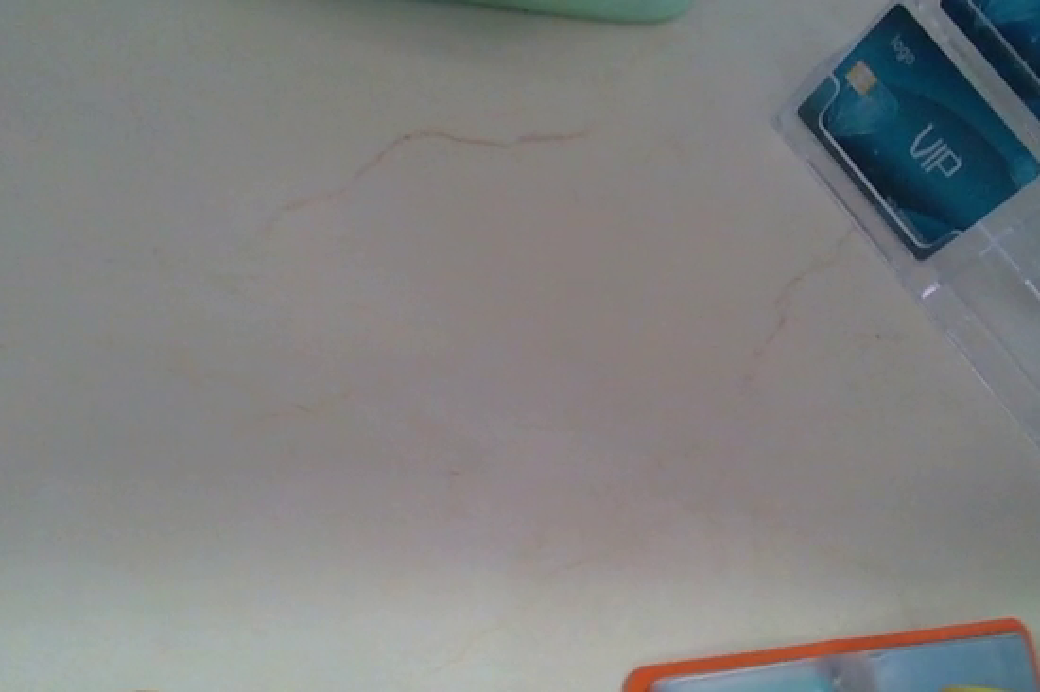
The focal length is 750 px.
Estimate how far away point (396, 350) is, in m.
0.25
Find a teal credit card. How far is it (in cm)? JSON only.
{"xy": [897, 114], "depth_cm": 29.4}
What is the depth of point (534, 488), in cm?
24.3
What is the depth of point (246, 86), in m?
0.26
